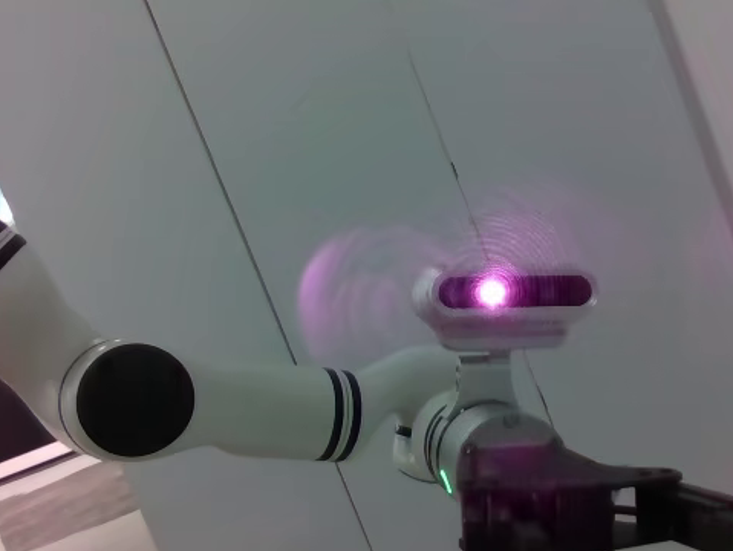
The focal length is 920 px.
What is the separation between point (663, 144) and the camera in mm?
1242

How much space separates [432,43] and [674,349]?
53.7cm

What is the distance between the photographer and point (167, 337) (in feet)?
4.534

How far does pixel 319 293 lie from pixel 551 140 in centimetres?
39.7

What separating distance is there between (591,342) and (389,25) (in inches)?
20.60

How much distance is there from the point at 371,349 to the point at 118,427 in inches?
29.83

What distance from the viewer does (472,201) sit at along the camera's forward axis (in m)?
1.296

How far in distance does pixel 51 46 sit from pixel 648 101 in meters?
0.849

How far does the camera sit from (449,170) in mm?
1297

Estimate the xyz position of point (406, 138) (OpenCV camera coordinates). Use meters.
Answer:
(0.056, -0.193, 1.307)

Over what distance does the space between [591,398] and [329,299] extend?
1.311ft

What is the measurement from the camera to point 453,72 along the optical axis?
4.216 feet

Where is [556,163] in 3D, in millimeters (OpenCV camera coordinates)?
(262, -156, 1270)

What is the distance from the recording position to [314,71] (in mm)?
1319

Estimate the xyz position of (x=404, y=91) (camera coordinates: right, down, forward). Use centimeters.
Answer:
(5.4, -25.9, 130.0)

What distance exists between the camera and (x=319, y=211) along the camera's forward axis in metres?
1.338

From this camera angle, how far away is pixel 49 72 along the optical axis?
1.384m

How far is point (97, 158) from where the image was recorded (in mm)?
1386
